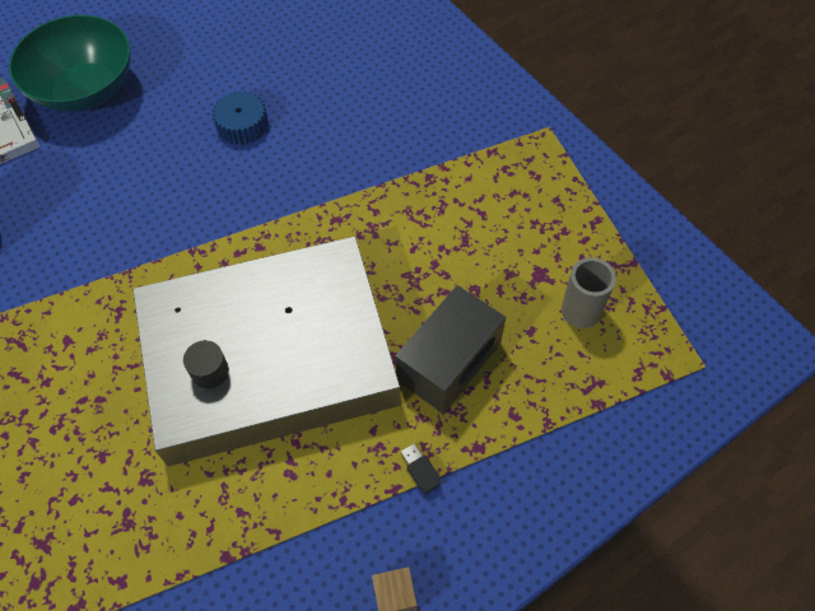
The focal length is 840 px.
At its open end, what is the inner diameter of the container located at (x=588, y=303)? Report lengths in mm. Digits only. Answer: 28
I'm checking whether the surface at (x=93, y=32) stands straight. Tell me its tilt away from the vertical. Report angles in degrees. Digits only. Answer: 27
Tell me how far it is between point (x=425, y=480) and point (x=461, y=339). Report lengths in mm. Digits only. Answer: 107
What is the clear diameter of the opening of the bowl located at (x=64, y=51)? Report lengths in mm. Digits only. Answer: 107
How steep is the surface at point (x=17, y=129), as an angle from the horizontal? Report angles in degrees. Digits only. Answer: 0
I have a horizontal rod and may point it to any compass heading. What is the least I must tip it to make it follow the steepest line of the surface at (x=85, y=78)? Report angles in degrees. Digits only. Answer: 0
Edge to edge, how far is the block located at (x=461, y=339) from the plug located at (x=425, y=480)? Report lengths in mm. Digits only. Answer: 34
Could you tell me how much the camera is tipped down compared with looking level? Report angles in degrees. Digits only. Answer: 61
